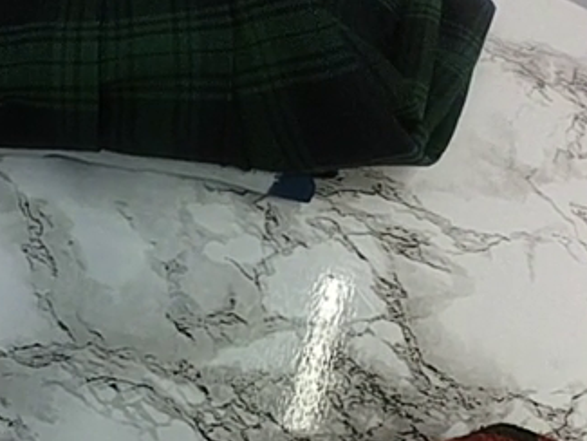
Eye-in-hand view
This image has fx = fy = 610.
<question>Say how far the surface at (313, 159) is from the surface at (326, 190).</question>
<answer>Roughly 4.6 cm</answer>
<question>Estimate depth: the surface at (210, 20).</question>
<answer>Roughly 23.2 cm</answer>
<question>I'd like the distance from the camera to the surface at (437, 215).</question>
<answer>Roughly 30.9 cm</answer>
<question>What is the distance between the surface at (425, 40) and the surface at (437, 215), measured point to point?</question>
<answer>Roughly 8.9 cm</answer>
